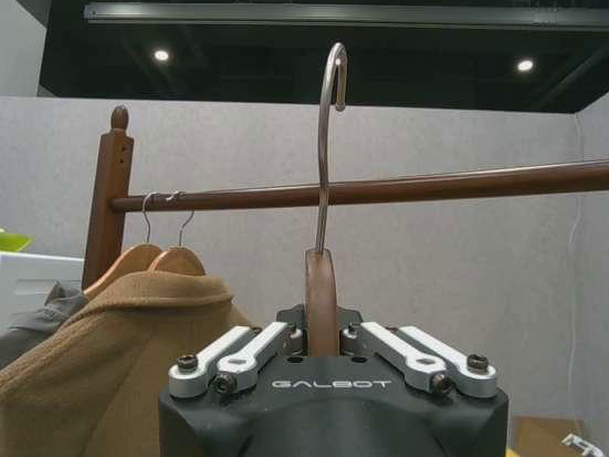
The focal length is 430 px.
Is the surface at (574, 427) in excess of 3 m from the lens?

no

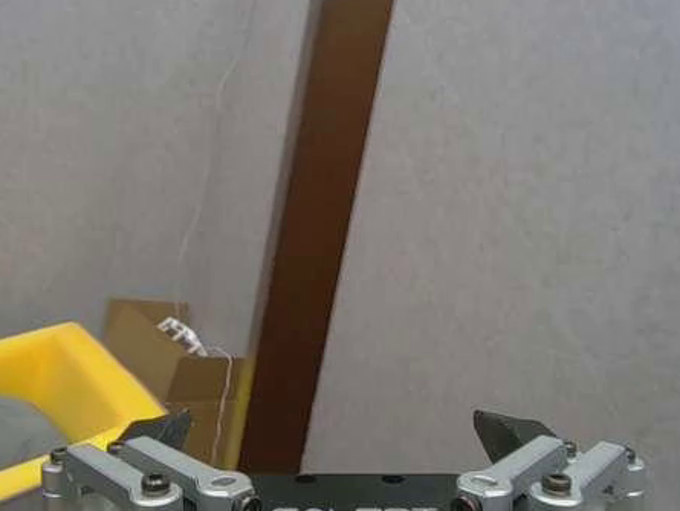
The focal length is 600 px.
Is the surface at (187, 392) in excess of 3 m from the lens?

no

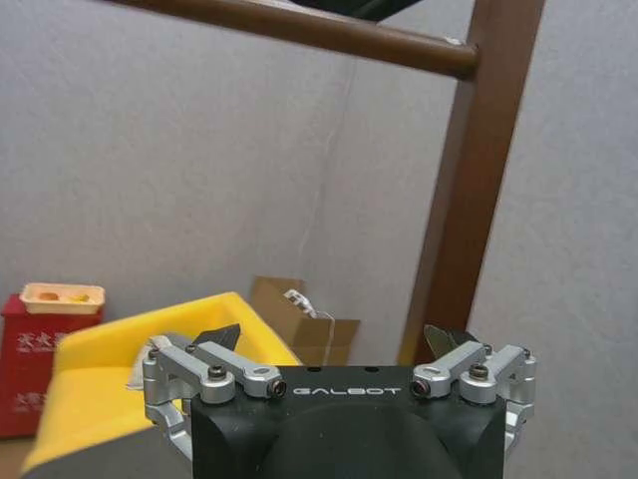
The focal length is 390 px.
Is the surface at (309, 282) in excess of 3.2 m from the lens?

no

